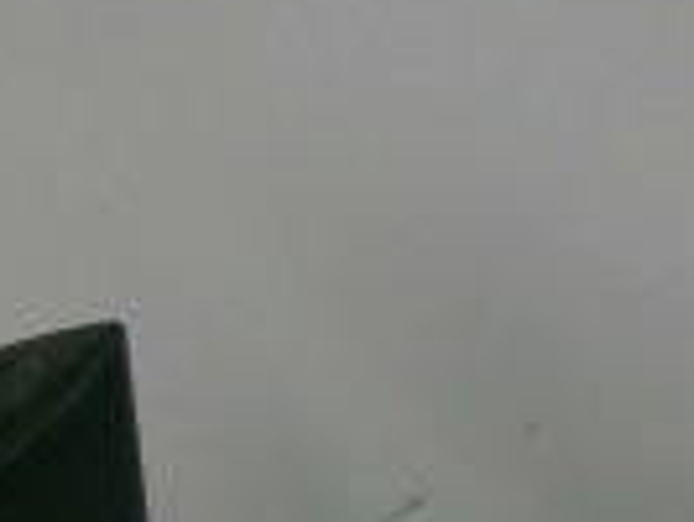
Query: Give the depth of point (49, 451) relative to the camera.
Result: 8.0 centimetres
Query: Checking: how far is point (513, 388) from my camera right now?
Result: 15.1 centimetres
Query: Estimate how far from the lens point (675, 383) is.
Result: 14.9 centimetres
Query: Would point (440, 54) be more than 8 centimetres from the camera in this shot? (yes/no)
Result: yes
